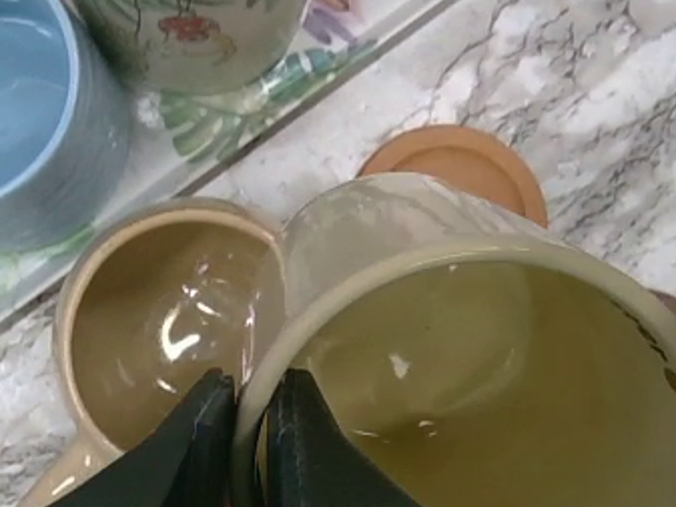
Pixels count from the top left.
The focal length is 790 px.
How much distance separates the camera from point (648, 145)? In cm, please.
I'd say 37.2cm.
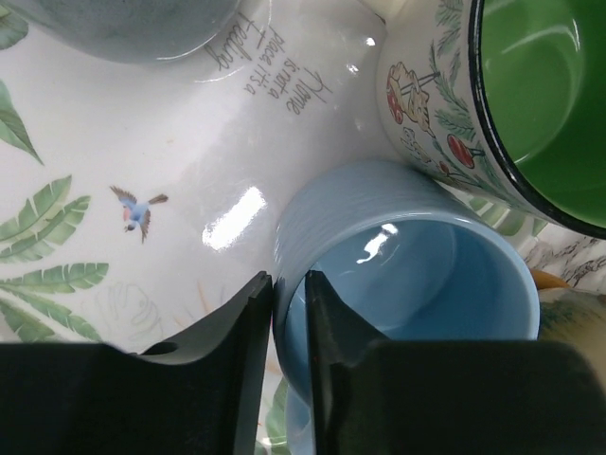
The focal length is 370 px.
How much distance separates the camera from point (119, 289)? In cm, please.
I'd say 21.8cm.
